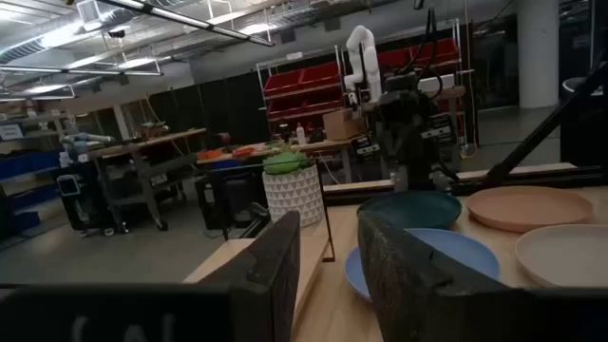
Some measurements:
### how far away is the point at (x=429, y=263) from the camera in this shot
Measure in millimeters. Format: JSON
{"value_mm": 67}

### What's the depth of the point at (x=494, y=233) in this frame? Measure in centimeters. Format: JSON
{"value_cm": 49.7}

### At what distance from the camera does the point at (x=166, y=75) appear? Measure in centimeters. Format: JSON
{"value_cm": 491.5}

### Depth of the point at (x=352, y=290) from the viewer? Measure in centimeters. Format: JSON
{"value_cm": 42.2}

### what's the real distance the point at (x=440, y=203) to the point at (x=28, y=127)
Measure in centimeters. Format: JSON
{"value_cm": 601.4}

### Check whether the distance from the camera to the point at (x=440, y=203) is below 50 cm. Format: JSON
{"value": false}

